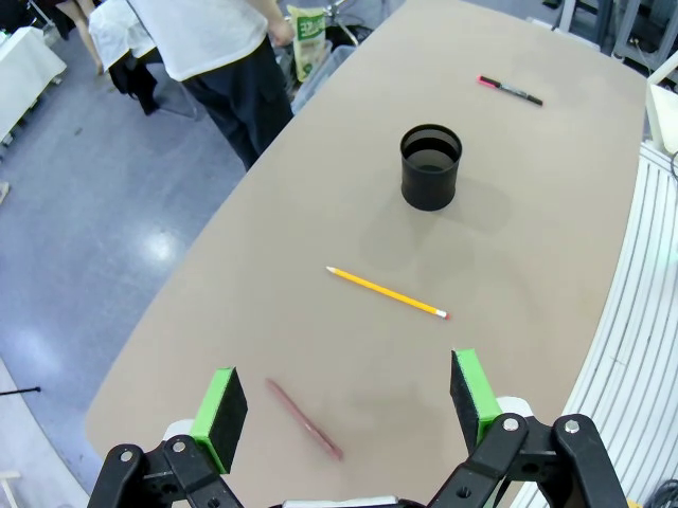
From the viewpoint of this photo, the spot at pixel (x=333, y=261) is 55.3 centimetres away.
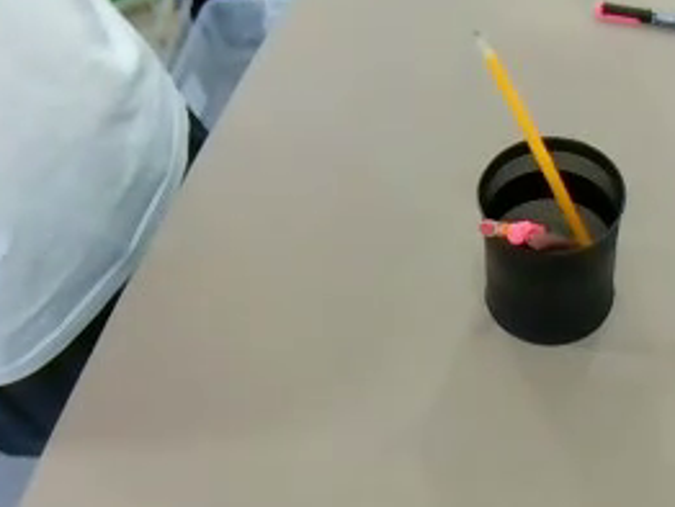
From the viewpoint of this photo, the spot at pixel (x=323, y=78) is 73.6 centimetres away.
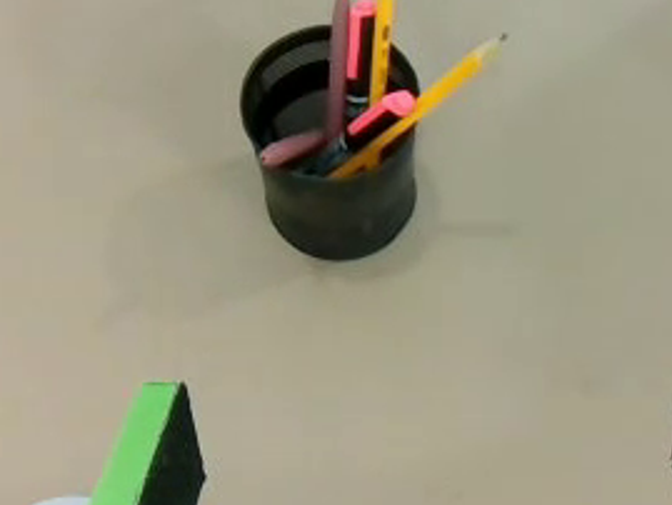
From the viewpoint of this photo, the spot at pixel (x=61, y=266) is 49.1 centimetres away.
